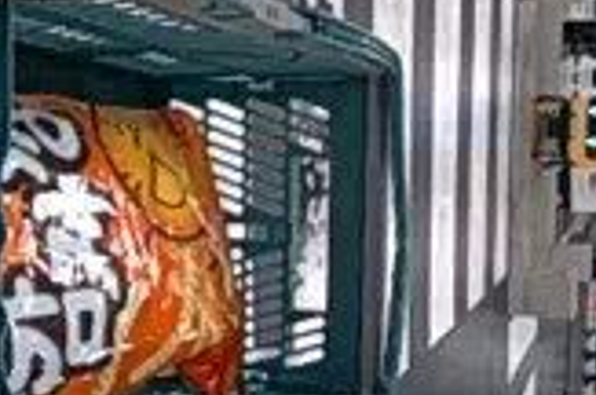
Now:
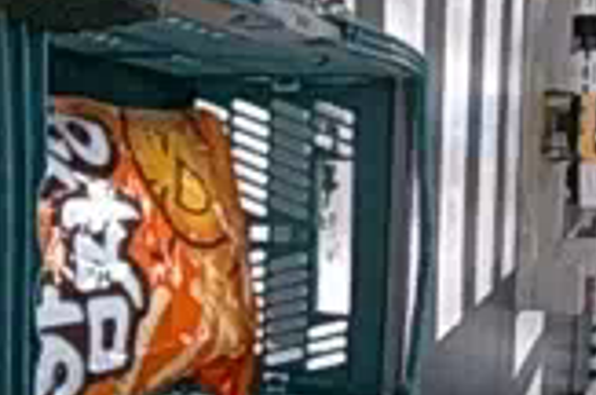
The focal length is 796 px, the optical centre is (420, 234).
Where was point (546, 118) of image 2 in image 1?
[537, 124]
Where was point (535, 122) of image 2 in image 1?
[526, 128]
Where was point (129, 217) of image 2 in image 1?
moved
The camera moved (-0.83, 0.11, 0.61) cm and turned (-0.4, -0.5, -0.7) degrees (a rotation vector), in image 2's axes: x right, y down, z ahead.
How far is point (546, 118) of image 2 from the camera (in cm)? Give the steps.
Same point in image 1: (537, 124)
Lens distortion: small
Corrected for the turn = (537, 124) rotated by (0.4, 0.5, 0.7) degrees = (546, 120)
Disparity in y = 120 - 118 = 2 px, too small to triangulate
Depth ≈ 729.8 cm
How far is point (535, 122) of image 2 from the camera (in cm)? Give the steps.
Same point in image 1: (526, 128)
Lens distortion: small
Corrected for the turn = (526, 128) rotated by (0.4, 0.5, 0.7) degrees = (535, 124)
Disparity in y = 124 - 122 = 2 px, too small to triangulate
Depth ≈ 714.9 cm
